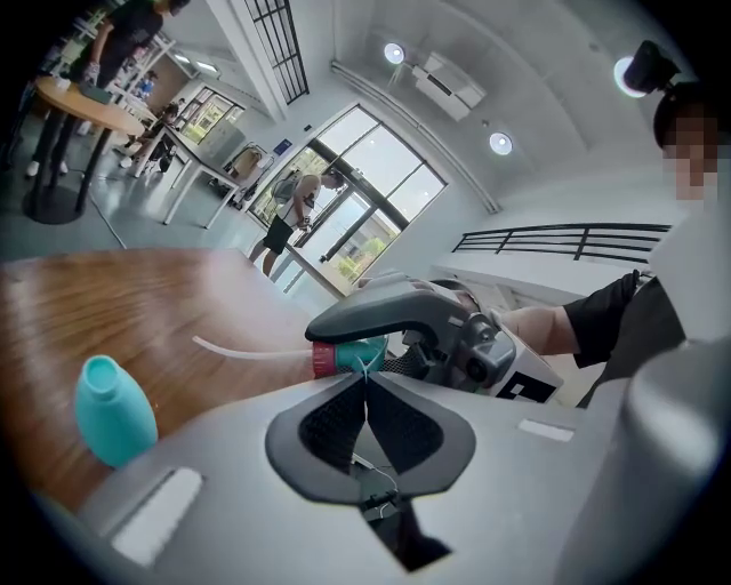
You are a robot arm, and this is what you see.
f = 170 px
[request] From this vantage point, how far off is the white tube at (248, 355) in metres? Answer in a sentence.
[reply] The depth is 0.30m.
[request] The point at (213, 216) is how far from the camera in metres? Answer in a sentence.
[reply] I'd say 1.68m.
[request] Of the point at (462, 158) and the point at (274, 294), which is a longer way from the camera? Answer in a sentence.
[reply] That would be the point at (462, 158).
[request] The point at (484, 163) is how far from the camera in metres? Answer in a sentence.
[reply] The camera is 3.43m from the point at (484, 163).
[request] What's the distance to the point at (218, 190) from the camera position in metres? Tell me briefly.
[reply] Looks like 2.97m.
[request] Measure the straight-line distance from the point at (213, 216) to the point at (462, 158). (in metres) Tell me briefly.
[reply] About 5.27m apart.
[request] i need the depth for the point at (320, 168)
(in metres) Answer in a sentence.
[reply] That's 3.68m.
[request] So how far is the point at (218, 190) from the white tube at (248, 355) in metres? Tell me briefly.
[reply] About 4.81m, straight-line.
